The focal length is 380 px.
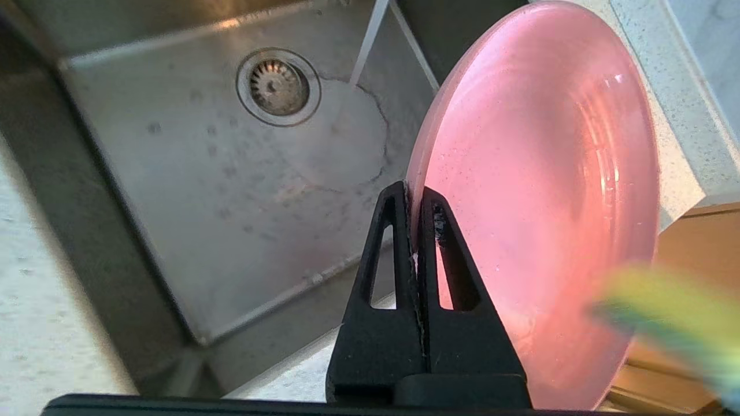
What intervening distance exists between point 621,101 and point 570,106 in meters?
0.028

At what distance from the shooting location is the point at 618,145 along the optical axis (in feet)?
0.664

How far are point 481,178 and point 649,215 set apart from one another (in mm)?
107

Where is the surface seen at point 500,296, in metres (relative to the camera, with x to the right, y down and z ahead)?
(0.061, 0.040, 0.180)

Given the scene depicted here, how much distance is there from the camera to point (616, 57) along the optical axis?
6.95 inches

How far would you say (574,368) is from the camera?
18.2 centimetres

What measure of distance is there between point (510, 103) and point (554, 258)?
0.086m

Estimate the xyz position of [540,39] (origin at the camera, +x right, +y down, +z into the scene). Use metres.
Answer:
(0.070, -0.073, 0.157)

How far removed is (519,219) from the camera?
18.5 cm

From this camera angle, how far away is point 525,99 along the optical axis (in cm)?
17.4

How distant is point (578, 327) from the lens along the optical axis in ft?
0.641

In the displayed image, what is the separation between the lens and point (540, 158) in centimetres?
18.9

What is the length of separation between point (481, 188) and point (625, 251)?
102mm

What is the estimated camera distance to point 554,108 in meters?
0.186
